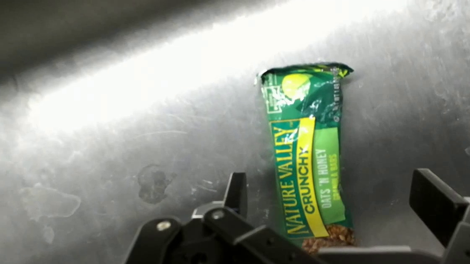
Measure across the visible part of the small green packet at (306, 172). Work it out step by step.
Physical size ≈ 9.3 cm
Edge pixels: (306, 65), (307, 238)
Size in the image = √((307 - 306)² + (238 - 65)²) = 173 px
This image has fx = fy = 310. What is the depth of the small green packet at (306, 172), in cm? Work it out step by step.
Distance from the camera = focal length · physical size / size in the image = 310 · 9.3 / 173 = 16.7 cm
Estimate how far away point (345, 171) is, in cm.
18.7
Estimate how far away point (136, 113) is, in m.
0.183
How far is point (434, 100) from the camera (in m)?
0.180
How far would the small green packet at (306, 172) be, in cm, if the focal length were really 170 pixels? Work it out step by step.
Distance from the camera = focal length · physical size / size in the image = 170 · 9.3 / 173 = 9.1 cm
